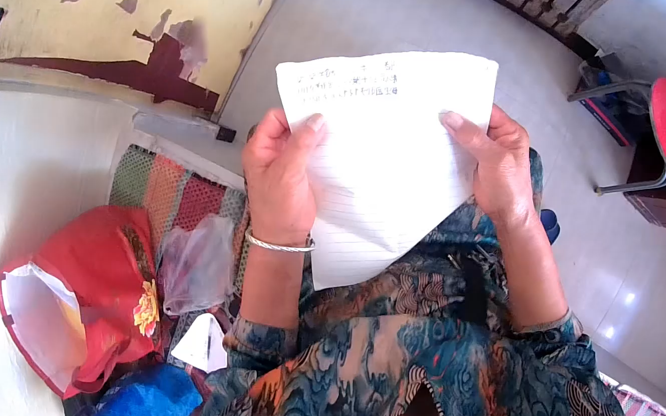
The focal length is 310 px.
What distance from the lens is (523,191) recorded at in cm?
23.0

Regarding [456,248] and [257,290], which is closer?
[257,290]

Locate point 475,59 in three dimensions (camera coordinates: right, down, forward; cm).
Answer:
(11.2, -12.3, 20.9)

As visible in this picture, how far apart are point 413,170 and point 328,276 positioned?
0.468 feet

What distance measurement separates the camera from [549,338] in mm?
241

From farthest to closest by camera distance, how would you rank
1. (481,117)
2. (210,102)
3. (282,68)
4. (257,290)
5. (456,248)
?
(210,102) → (456,248) → (257,290) → (481,117) → (282,68)

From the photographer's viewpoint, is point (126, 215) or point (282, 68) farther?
point (126, 215)

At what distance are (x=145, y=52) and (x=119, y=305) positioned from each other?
651 mm

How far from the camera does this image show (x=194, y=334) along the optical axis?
56.6 centimetres

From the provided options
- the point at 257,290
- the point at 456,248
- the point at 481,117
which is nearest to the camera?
the point at 481,117

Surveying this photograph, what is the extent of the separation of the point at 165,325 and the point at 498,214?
69.0cm

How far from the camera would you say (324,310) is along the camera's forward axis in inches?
13.94

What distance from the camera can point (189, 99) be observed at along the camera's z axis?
921 millimetres

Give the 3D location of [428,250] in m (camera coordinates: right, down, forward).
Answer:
(0.144, 0.062, 0.446)

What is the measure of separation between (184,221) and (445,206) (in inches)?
19.93

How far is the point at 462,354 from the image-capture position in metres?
0.216

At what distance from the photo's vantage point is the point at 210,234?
1.729 feet

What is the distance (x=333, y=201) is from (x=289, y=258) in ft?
0.218

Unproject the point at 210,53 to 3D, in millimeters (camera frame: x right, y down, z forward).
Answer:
(-418, -546, 912)

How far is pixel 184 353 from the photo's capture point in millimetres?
557

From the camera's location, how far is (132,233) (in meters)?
0.522

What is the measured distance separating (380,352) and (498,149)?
19.8 cm
